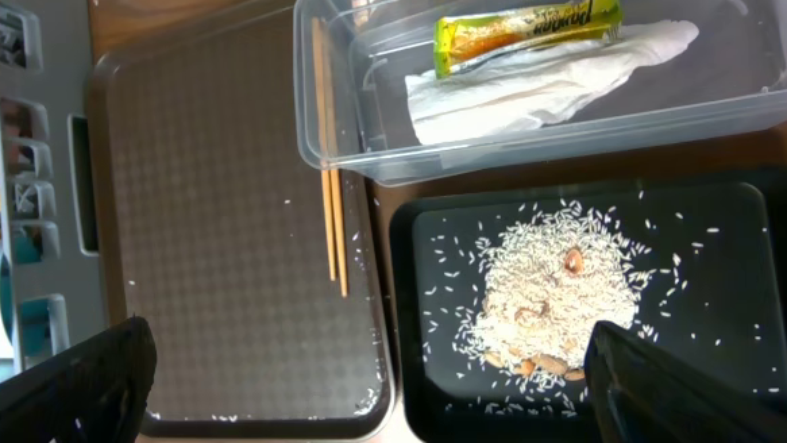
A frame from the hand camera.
For alignment with the brown tray seen at 274,349, would you move the gripper left or right? Answer: left
if the hand moves 40 centimetres straight ahead, does it still fall short of the brown tray seen at 274,349 Answer: no
